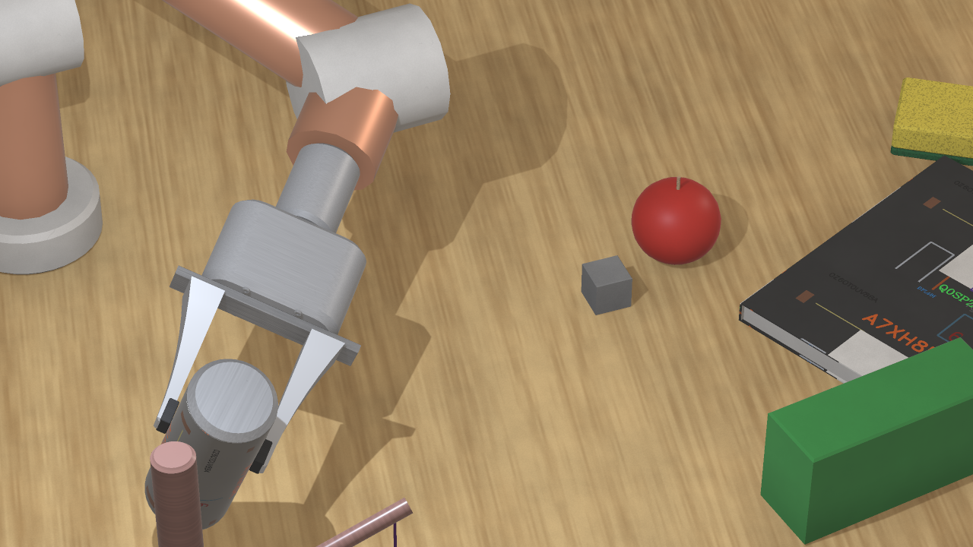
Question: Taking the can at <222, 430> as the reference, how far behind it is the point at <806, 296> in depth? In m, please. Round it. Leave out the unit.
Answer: 0.3

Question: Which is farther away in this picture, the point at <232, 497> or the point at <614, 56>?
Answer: point at <614, 56>

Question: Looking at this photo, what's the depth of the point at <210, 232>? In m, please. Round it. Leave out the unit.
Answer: 2.1

